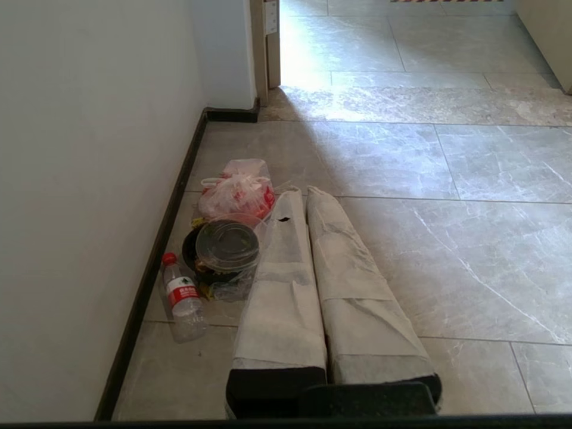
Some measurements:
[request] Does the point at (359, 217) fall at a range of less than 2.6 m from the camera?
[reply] yes
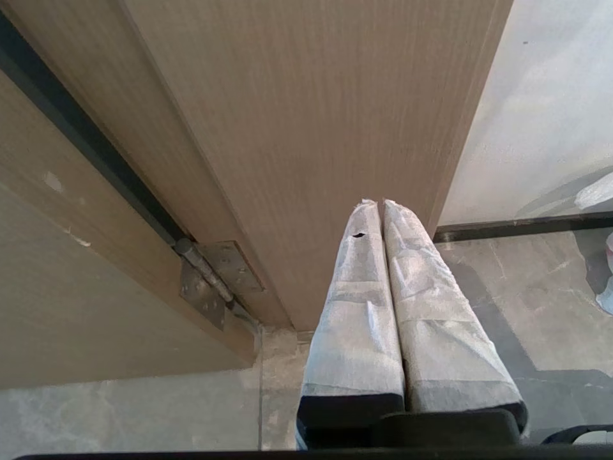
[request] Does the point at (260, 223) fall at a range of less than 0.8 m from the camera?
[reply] yes
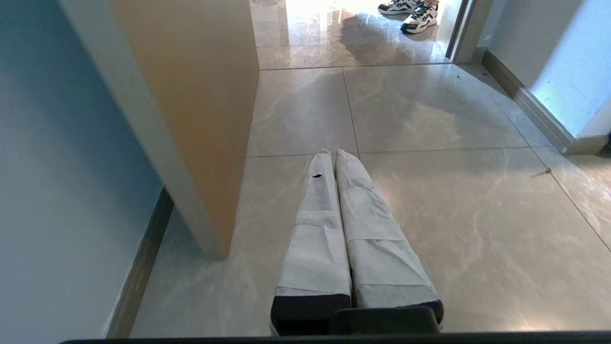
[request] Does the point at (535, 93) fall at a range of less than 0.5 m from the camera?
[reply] no
